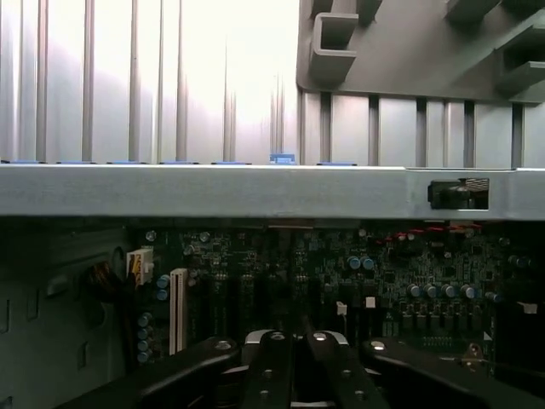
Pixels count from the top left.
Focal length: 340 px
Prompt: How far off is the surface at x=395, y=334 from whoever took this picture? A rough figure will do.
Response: About 25cm.

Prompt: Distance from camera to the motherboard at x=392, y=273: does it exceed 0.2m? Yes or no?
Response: Yes.

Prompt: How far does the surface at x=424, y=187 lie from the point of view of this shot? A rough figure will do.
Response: 11cm, roughly.

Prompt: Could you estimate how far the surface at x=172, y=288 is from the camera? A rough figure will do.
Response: Maybe 24cm.

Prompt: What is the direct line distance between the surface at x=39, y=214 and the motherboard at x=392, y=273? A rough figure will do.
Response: My estimate is 23cm.

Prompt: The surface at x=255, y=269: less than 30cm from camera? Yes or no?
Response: Yes.

